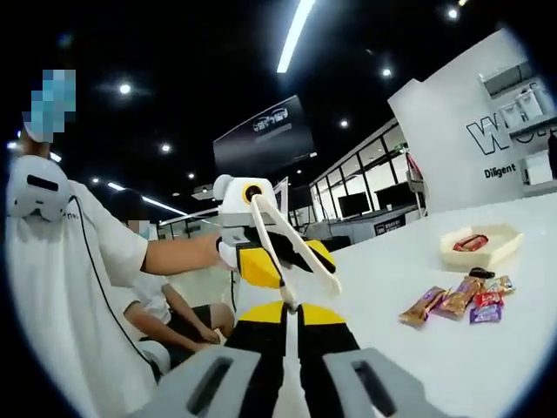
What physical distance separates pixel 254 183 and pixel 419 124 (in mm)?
2879

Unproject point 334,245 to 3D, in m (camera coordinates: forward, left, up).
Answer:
(2.430, -0.624, -0.336)

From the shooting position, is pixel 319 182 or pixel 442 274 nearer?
pixel 442 274

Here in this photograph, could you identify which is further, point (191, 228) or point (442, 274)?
point (191, 228)

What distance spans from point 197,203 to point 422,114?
5.710 meters

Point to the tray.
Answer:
[483,246]

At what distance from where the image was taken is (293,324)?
0.807ft

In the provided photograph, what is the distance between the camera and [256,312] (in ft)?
0.311

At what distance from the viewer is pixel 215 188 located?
0.240m

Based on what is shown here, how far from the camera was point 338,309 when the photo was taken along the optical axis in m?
0.257

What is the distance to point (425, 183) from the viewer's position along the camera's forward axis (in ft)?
6.801

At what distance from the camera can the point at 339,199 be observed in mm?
2721

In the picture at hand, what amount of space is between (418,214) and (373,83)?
7.054 feet

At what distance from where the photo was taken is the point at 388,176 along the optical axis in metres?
3.379

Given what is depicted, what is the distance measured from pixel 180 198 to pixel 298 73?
454.7cm

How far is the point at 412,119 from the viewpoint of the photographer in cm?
196.0

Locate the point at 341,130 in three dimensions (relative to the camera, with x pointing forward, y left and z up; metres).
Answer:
(3.516, -1.142, 1.953)

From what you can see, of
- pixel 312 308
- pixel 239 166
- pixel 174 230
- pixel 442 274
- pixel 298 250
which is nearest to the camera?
pixel 312 308
